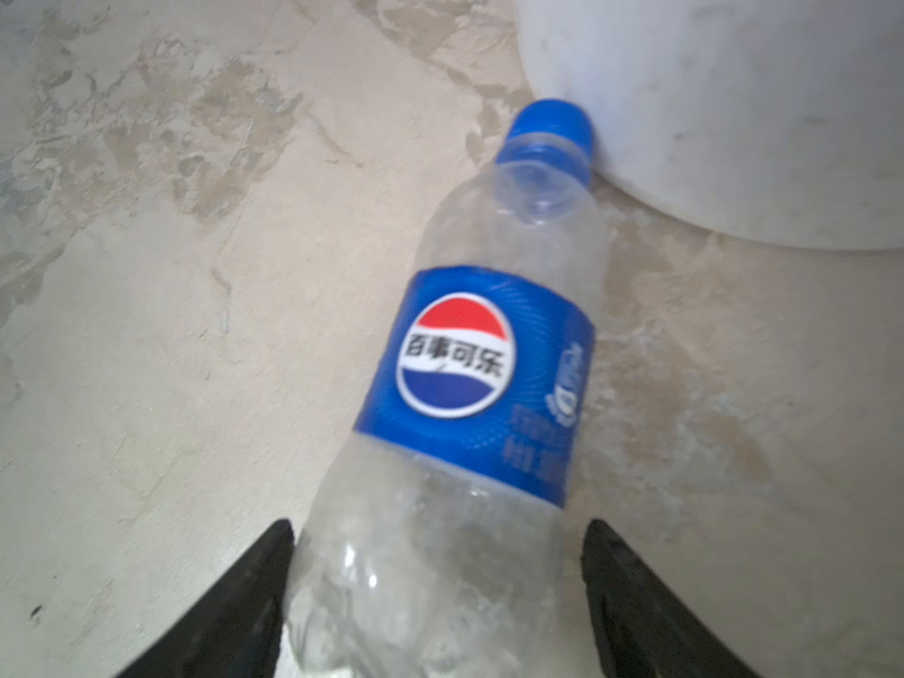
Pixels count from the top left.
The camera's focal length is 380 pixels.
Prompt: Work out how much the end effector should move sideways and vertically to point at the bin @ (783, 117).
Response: 7.9 centimetres to the right; 9.0 centimetres up

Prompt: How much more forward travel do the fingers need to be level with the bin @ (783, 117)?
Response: Approximately 3.5 centimetres

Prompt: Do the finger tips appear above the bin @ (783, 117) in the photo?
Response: No

